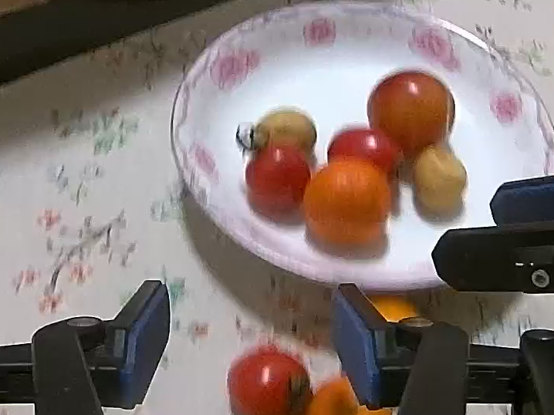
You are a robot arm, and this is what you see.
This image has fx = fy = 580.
Quick check: width of the orange fruit seen at (347, 200)? Tell me briefly. 36 mm
In terms of distance to the camera, which is greater: the red cherry tomato seen at (270, 384) or the floral cloth seen at (25, 207)? Tell me briefly. The floral cloth, I'd say.
depth from camera for the orange fruit seen at (347, 200)
Tell me briefly. Somewhere near 225 mm.
